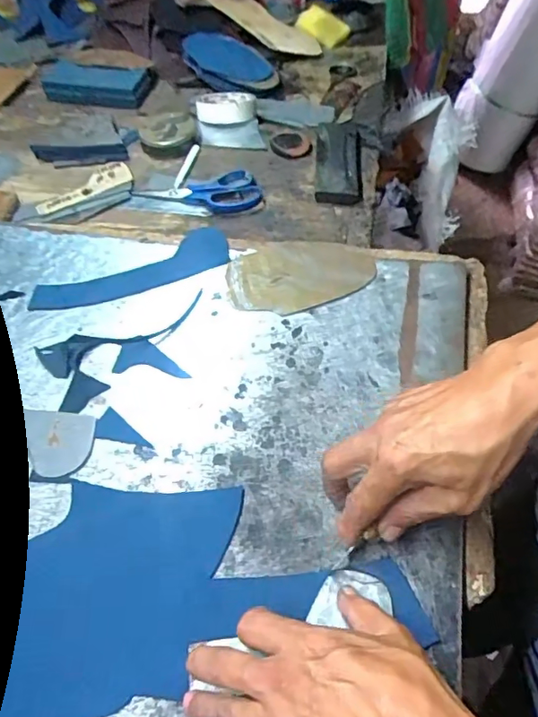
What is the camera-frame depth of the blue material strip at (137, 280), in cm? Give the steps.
Opposite edges: (28, 309), (226, 239)
Physical size across the line of sight ≈ 21.5 cm
Apparent size = √((226 − 28)² + (309 − 239)²) = 210 px
Focal length ≈ 530 px
Distance = focal length × physical size / apparent size = 530 × 21.5 / 210 = 54.3 cm
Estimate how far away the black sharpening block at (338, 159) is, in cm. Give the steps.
Opposite edges: (338, 123), (338, 205)
Physical size across the line of sight ≈ 10.5 cm
Apparent size = 205 − 123 = 82 px
Distance = focal length × physical size / apparent size = 530 × 10.5 / 82 = 67.9 cm
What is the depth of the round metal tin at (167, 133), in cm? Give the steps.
Opposite edges: (138, 134), (197, 134)
Physical size across the line of sight ≈ 8.0 cm
Apparent size = 197 − 138 = 59 px
Distance = focal length × physical size / apparent size = 530 × 8.0 / 59 = 71.9 cm
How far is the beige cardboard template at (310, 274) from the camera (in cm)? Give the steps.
Opposite edges: (229, 294), (373, 257)
Physical size across the line of sight ≈ 14.6 cm
Apparent size = √((373 − 229)² + (294 − 257)²) = 149 px
Distance = focal length × physical size / apparent size = 530 × 14.6 / 149 = 51.9 cm
